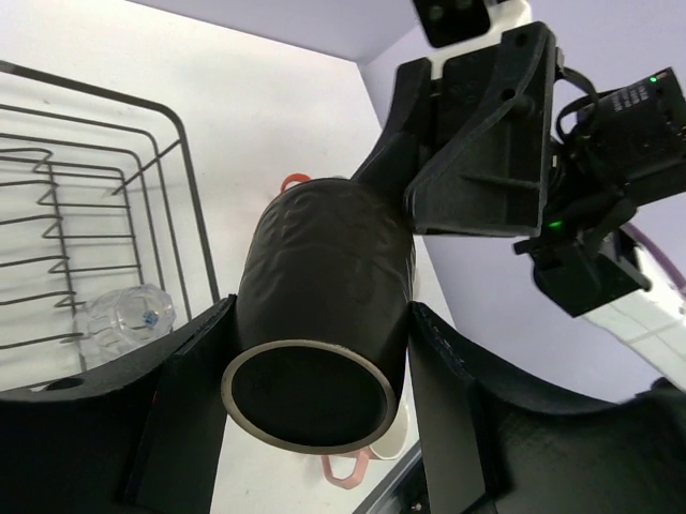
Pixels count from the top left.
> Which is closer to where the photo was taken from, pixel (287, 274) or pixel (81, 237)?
Pixel (287, 274)
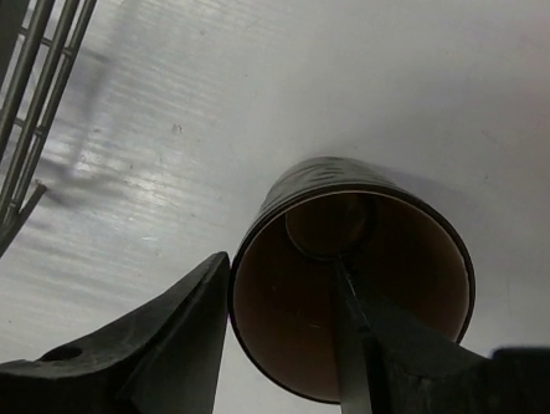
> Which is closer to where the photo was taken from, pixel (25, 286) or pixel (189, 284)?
Pixel (189, 284)
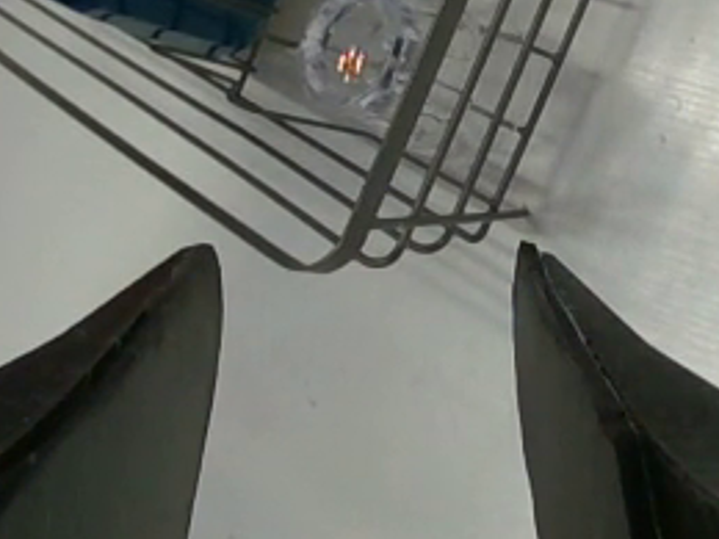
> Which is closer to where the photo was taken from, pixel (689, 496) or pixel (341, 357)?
Pixel (689, 496)
